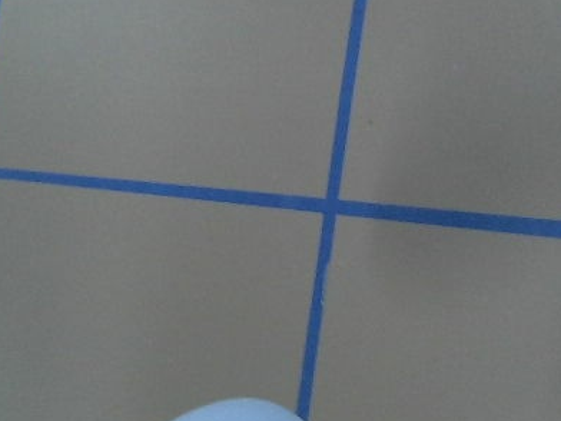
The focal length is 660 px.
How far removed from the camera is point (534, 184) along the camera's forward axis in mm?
397

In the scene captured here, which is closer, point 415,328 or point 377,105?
point 415,328

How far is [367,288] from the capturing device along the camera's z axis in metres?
0.451

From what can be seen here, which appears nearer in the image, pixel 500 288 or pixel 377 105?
pixel 500 288

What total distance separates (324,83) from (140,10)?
0.688 ft

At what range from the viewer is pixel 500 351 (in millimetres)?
397

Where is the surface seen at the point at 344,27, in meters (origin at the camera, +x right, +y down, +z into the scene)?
(0.046, -0.131, 0.481)

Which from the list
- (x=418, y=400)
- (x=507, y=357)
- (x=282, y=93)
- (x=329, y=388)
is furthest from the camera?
(x=282, y=93)

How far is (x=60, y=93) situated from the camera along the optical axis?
0.642m

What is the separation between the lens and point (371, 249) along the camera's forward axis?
451mm

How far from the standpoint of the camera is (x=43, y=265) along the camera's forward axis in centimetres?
62.1

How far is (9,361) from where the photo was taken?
0.616 meters

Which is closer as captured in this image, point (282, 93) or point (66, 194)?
point (282, 93)

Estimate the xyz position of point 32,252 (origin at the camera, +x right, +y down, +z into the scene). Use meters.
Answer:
(-0.234, 0.040, 0.632)

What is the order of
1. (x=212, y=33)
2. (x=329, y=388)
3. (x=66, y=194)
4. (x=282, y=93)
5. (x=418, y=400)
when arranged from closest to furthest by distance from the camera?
(x=418, y=400), (x=329, y=388), (x=282, y=93), (x=212, y=33), (x=66, y=194)

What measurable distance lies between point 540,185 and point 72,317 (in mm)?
405

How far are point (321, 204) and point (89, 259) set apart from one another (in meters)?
0.237

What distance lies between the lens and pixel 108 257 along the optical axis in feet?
1.904

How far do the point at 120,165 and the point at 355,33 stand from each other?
0.239 m

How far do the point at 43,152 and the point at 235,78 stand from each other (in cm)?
22.6

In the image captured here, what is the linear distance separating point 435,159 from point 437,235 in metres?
0.050

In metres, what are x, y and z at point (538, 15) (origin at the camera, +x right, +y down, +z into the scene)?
(0.161, -0.122, 0.412)

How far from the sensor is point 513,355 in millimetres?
393
